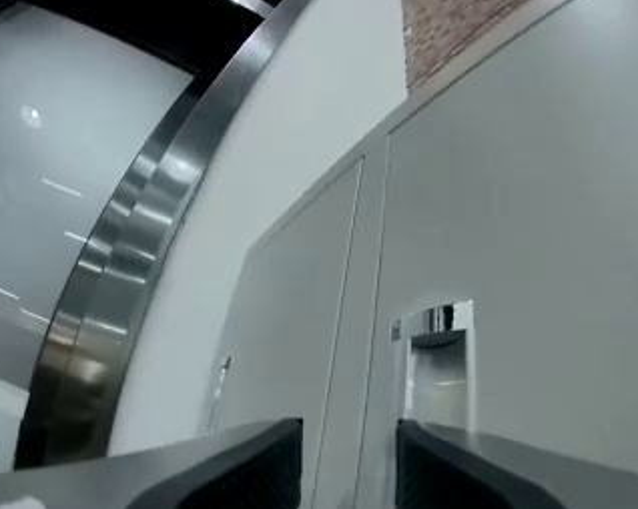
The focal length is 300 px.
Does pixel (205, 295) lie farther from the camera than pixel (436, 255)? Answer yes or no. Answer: yes
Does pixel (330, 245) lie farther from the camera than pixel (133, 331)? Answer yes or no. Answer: no
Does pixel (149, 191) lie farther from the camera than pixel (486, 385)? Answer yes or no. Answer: yes
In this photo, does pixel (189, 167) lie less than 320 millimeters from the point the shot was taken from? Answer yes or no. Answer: no
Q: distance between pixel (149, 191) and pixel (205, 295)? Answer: 186 millimeters
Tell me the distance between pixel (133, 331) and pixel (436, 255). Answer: 400 millimeters
